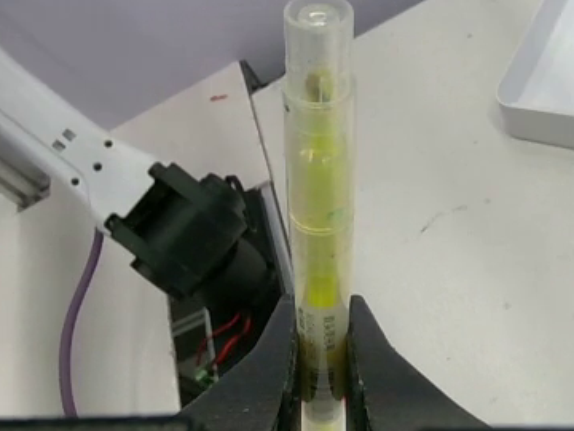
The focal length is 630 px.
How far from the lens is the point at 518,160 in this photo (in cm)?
49.6

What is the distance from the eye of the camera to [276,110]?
0.661 meters

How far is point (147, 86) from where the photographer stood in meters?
0.726

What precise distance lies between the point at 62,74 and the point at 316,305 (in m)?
0.652

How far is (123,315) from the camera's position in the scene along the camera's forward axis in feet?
1.975

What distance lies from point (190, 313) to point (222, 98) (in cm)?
25.7

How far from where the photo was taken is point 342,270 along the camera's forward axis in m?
0.106

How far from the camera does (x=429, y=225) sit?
0.504 meters

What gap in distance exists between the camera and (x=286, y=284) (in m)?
0.535

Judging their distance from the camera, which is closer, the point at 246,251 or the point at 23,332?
the point at 246,251

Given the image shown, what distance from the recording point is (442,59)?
59.3 centimetres

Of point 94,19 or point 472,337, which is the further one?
point 94,19

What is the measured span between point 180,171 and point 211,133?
246 millimetres

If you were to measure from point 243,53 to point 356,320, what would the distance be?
63.0 centimetres

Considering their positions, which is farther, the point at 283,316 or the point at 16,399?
the point at 16,399

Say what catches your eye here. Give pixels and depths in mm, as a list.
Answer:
- yellow pen [318, 179]: 95 mm

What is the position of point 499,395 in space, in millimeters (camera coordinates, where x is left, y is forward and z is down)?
(-143, 409, 120)

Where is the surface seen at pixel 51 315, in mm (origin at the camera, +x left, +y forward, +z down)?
(236, 648, 101)
